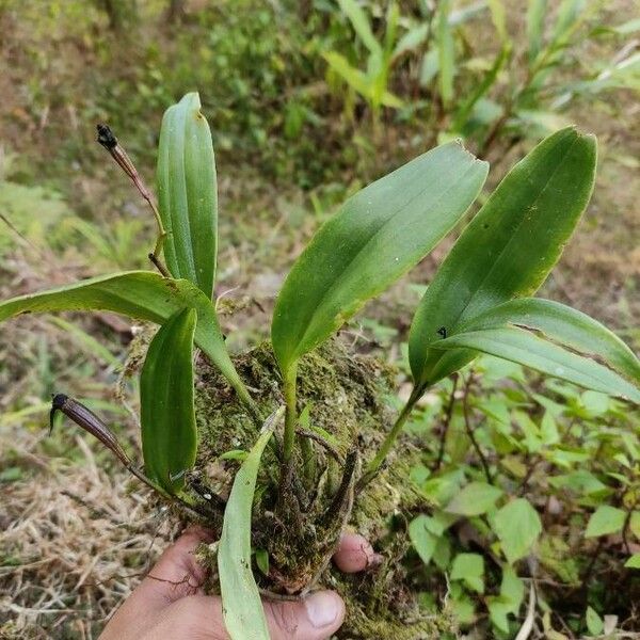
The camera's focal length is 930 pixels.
Could you tell me the width of the bamboo-like leaf @ (x=505, y=246)? (Unit: cm) Measured across, the bamboo-like leaf @ (x=505, y=246) comes to 3.9 cm.
Is the dark seed capsule @ (x=86, y=424) more than 2 cm wide, edge to edge? no
What's the biggest dimension of the bamboo-like leaf @ (x=505, y=246)? (Unit: cm) At full length, the bamboo-like leaf @ (x=505, y=246) measures close to 12.5 cm.
What's the span of the dark seed capsule @ (x=86, y=424) along its longest direction? (Unit: cm) The physical length of the dark seed capsule @ (x=86, y=424) comes to roughly 4.0 cm.
How far away from the viewer does the dark seed capsule @ (x=86, y=424) sit? (Unit: cm) The dark seed capsule @ (x=86, y=424) has a depth from the camera of 37.3 cm.
